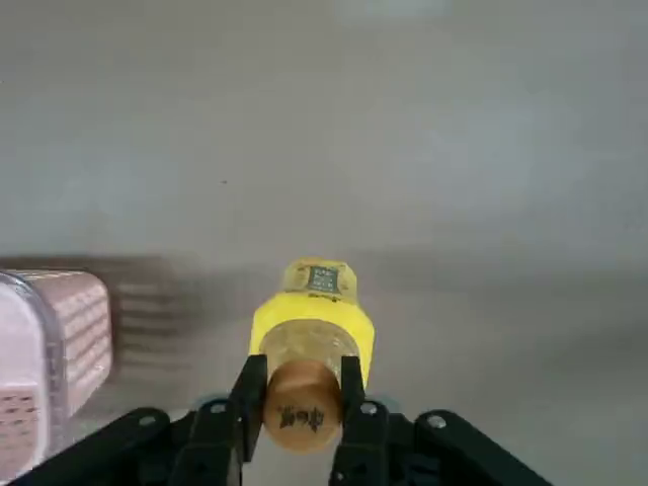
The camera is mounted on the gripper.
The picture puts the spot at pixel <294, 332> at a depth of 6.6 inches.
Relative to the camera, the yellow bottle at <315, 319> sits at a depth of 7.1 inches.
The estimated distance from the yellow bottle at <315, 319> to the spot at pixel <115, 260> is 16.5 inches.
